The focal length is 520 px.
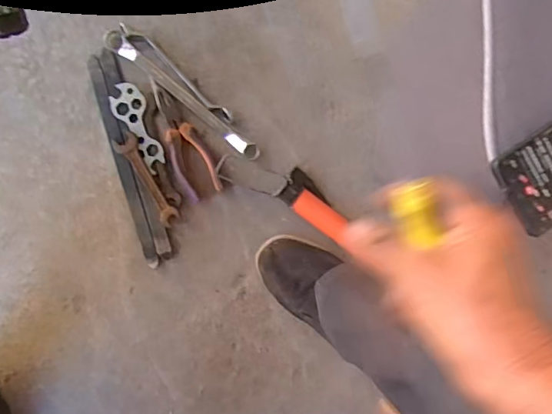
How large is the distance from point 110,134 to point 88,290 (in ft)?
0.692

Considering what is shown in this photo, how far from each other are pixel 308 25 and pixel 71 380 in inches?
22.70

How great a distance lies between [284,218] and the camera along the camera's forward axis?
731mm

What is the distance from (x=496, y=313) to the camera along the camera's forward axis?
9.52 inches

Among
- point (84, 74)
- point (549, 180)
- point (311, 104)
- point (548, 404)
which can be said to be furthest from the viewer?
point (311, 104)

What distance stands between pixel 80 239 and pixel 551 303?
69.8cm

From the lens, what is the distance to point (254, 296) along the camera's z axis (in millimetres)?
732

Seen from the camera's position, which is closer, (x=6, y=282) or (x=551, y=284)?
(x=6, y=282)

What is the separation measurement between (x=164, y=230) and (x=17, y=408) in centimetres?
30.4

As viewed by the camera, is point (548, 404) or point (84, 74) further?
point (84, 74)

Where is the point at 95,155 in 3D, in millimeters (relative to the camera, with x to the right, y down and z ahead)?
(-236, -68, 678)

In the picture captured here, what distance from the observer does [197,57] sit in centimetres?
69.0

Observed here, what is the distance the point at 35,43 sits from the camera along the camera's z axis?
650 millimetres

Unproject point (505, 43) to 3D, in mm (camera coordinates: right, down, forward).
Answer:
(194, -138, 438)

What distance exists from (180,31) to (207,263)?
12.34 inches

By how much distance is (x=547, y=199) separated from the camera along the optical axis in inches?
17.34

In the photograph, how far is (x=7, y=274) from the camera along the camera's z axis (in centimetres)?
67.2

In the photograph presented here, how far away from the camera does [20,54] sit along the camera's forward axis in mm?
649

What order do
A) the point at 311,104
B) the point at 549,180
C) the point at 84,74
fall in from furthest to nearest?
the point at 311,104 → the point at 84,74 → the point at 549,180

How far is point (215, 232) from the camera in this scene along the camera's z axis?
0.714m

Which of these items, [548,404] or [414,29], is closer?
[548,404]

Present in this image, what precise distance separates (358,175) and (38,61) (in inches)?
17.59

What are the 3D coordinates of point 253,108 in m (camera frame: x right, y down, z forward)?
(-0.031, -0.136, 0.715)
